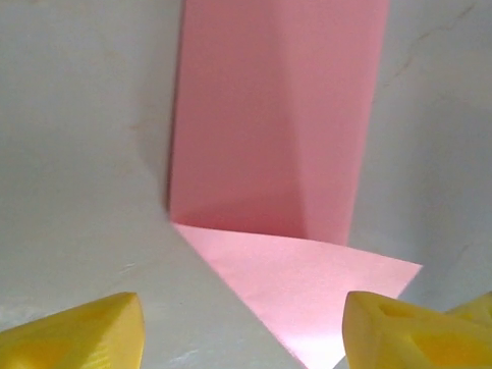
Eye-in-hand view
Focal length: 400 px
lateral and vertical gripper move to the curled pink sheet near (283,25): right 0.015 m, up 0.054 m
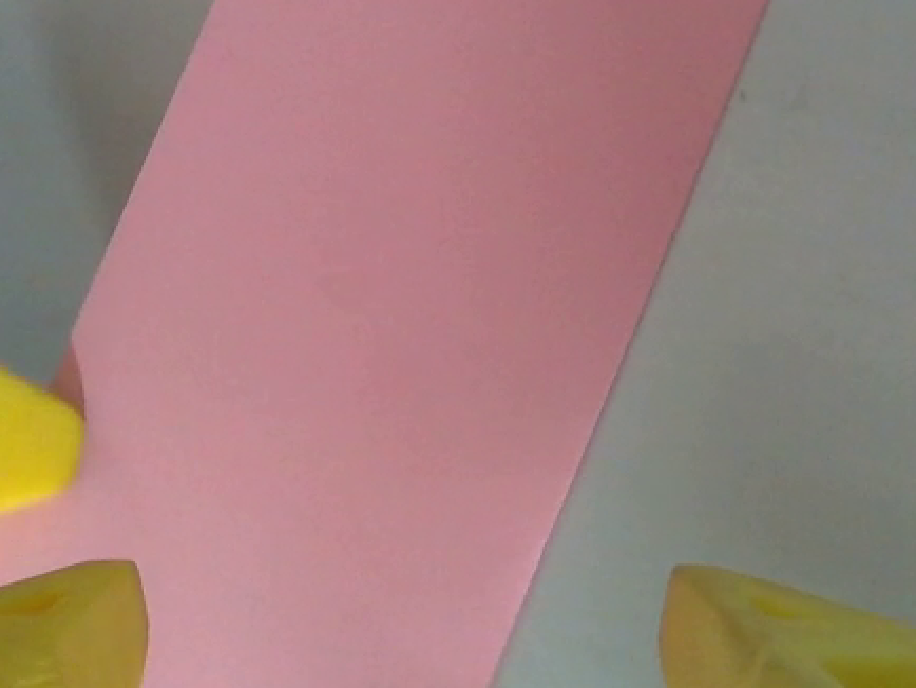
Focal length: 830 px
lateral and vertical gripper move to the paper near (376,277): left 0.006 m, up 0.001 m
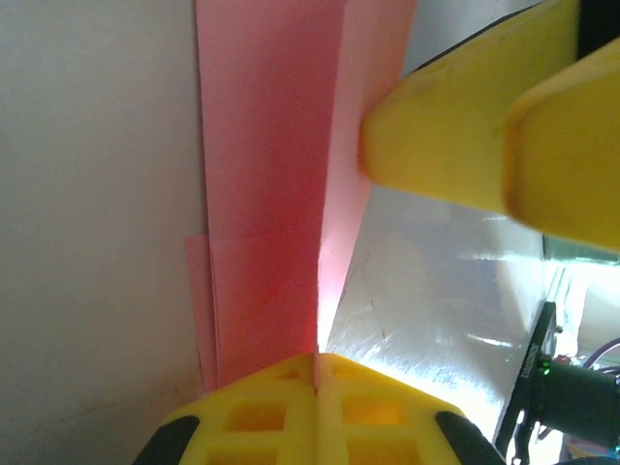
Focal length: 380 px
lateral and vertical gripper move to the pink paper sheet near (294,70): left 0.006 m, up 0.067 m
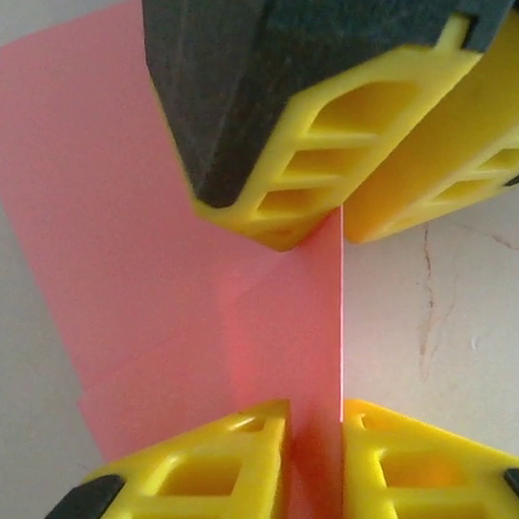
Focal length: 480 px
lateral and vertical gripper move to the pink paper sheet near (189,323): left 0.030 m, up 0.004 m
